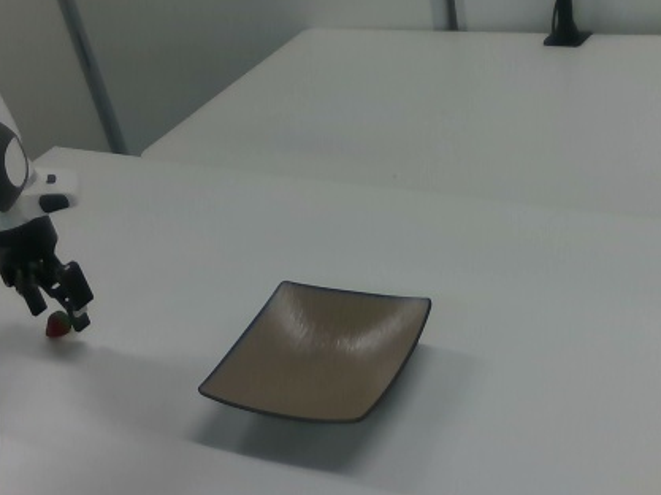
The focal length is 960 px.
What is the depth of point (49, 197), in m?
1.14
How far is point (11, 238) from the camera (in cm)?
115.8
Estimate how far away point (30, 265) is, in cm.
120.9
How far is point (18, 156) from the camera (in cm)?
107.2
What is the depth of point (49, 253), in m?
1.19
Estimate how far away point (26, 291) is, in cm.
127.3
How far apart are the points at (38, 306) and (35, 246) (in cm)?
14.9
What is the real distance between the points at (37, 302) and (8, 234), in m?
0.16
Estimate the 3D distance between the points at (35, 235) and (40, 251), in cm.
2.2
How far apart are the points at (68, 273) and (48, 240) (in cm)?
4.9
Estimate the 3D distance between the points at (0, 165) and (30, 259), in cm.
18.6
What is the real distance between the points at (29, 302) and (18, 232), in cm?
15.5
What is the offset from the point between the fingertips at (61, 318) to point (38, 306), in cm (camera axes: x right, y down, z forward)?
-3.6, -1.3, 1.9
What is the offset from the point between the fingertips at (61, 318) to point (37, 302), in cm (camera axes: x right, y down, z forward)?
-3.7, -2.0, 1.5
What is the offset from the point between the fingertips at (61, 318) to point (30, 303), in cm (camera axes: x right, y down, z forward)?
-4.2, -1.8, 0.7
